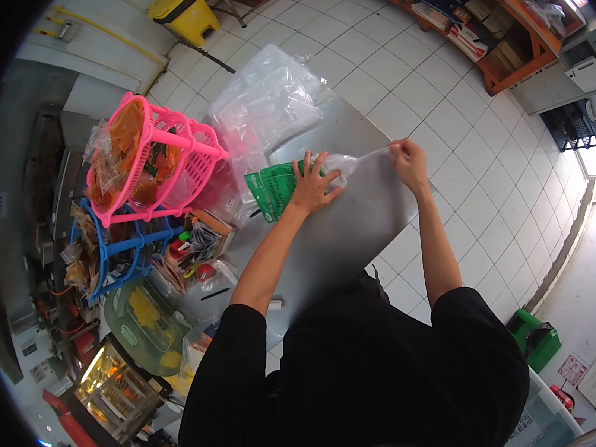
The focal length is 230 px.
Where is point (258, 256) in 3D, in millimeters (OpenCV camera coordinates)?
(-77, 63, 430)

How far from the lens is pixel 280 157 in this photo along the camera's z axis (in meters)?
0.629

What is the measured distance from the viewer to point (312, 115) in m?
0.588

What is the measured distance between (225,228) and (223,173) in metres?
0.184

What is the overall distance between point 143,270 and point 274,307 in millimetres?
508

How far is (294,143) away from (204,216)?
1.098ft

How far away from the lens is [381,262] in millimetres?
1499

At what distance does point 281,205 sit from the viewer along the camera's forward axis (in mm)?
621

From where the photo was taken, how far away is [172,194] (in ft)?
2.133

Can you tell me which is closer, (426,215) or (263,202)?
(426,215)

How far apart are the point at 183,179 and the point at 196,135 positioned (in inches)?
5.52

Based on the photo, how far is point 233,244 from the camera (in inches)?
28.06

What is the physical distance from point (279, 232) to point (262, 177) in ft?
0.661

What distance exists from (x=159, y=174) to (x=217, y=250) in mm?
268

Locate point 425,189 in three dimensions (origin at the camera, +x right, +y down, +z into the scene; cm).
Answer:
(26.9, -7.6, 43.0)

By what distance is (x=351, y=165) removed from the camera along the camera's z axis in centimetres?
56.2

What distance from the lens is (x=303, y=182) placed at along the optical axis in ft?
1.896

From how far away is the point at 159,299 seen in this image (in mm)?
789

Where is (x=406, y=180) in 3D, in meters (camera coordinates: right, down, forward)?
(0.235, -0.096, 0.455)
